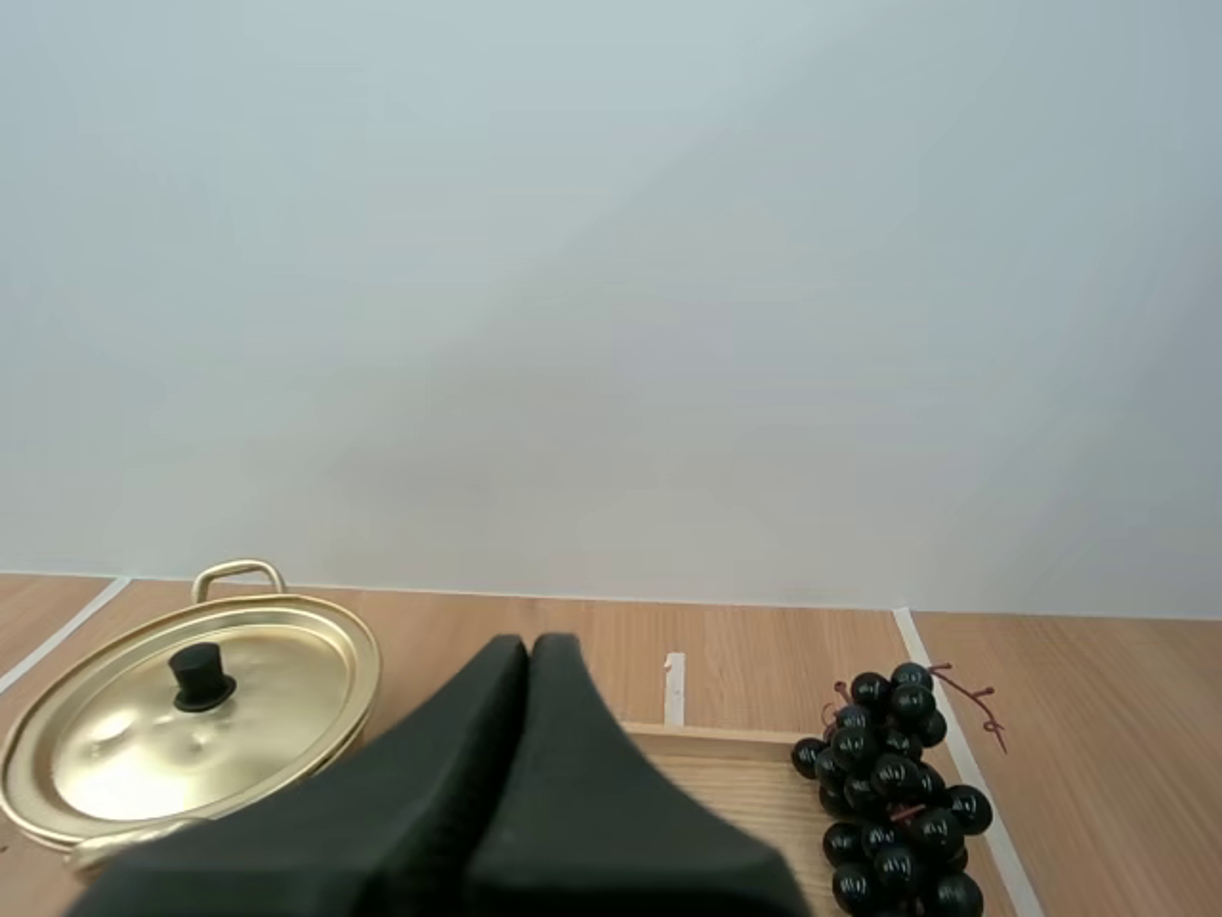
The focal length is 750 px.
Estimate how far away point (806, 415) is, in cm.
48.9
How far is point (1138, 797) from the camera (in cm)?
39.3
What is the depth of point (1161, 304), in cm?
43.8
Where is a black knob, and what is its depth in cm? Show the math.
Pixel: (205, 686)
Edges: (184, 648), (211, 707)
Size in pixels = √((211 - 184)² + (707 - 648)²) = 65 px
True size ≈ 3.2 cm
Depth = focal length × true size / size in pixels = 750 × 3.2 / 65 = 36.9 cm
